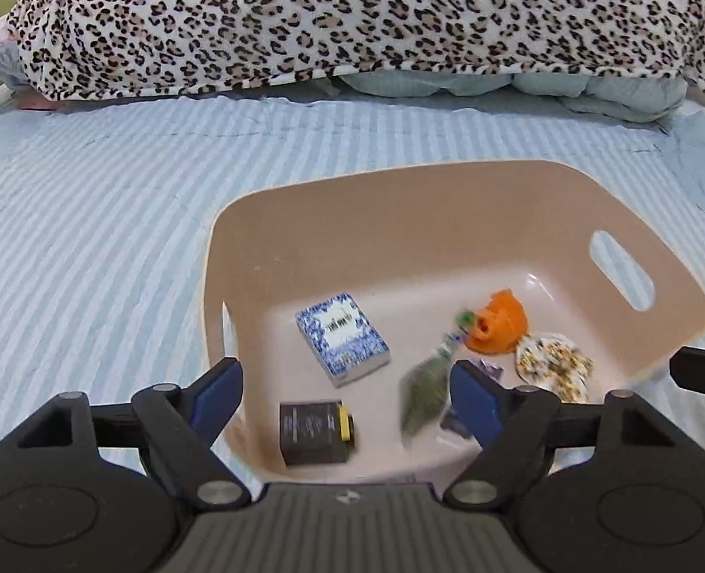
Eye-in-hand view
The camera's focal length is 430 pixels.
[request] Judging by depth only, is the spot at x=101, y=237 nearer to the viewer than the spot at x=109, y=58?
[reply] yes
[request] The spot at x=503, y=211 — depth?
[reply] 338mm
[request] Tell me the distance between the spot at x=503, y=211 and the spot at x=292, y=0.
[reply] 439mm
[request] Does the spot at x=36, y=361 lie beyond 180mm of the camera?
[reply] yes
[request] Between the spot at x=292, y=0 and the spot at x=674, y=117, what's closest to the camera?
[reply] the spot at x=292, y=0
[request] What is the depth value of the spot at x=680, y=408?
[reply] 270mm
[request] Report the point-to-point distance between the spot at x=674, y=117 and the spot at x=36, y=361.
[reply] 1027mm
